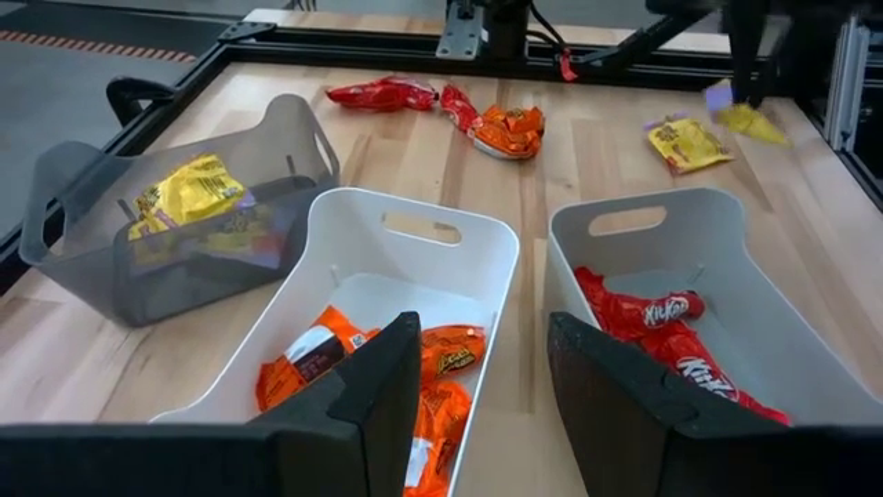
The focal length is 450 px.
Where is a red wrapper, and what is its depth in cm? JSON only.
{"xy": [391, 94], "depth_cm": 50.8}
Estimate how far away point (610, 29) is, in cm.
64.3
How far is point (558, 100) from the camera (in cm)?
53.7
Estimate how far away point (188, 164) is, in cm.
36.8
